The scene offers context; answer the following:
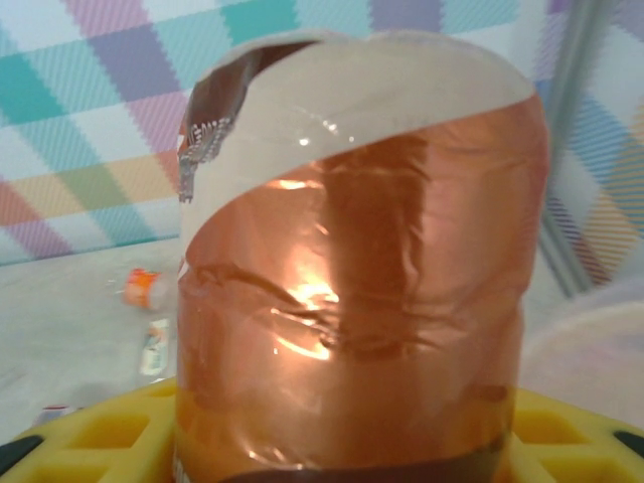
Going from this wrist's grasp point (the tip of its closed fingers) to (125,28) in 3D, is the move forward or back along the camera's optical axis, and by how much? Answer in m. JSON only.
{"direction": "forward", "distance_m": 0.384}

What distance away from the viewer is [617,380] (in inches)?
8.72

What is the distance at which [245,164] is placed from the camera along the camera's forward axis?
0.063 meters

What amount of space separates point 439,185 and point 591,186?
23.86 inches

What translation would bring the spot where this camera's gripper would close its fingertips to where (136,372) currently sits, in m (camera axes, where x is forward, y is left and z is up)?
(0.462, 0.257, -0.148)

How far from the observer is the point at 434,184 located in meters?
0.061

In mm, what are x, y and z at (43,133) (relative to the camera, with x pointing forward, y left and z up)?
(578, 404, 162)

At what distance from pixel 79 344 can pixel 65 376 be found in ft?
0.166

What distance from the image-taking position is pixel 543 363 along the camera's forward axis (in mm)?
210

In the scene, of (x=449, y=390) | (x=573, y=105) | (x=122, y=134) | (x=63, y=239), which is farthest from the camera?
(x=63, y=239)

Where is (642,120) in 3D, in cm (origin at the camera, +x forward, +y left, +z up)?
(43.3, -35.9, 13.5)

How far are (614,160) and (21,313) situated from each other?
0.925 metres

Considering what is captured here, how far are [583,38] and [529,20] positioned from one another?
0.066m

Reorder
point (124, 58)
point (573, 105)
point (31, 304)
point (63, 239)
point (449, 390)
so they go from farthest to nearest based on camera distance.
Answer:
point (63, 239)
point (31, 304)
point (573, 105)
point (124, 58)
point (449, 390)

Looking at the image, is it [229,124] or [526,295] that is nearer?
[229,124]

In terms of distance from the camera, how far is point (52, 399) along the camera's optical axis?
551 mm

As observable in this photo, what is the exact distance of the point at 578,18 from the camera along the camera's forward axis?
0.464 metres

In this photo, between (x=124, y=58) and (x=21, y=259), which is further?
(x=21, y=259)

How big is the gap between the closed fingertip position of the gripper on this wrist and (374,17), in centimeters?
49.9

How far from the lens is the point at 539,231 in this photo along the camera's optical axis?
1.959ft

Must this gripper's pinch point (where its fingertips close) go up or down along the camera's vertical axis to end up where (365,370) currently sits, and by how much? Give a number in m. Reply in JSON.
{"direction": "up", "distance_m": 0.018}

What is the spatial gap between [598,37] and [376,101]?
570mm

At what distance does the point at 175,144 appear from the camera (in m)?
0.601

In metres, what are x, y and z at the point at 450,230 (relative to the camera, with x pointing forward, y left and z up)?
(0.061, -0.020, 0.002)

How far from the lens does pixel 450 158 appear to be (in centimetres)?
6.3

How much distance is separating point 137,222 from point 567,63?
0.712 m

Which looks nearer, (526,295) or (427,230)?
(427,230)
